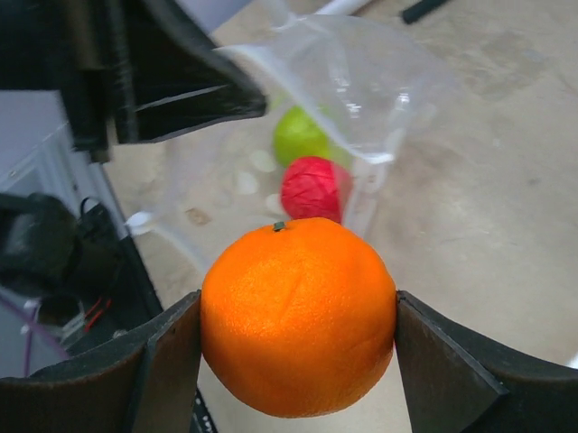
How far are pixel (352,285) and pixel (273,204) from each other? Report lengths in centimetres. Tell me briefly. Close to 32.1 cm.
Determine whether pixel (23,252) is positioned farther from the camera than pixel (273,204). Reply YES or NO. NO
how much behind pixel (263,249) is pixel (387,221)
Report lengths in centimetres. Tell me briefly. Something like 25.6 cm.
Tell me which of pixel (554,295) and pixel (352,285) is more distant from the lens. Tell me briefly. I think pixel (554,295).
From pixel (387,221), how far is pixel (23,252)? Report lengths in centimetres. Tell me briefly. approx 32.7 cm
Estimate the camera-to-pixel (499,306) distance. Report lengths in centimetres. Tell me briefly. Close to 31.8 cm.
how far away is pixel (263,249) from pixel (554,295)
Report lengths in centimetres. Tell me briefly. Looks like 29.3 cm.
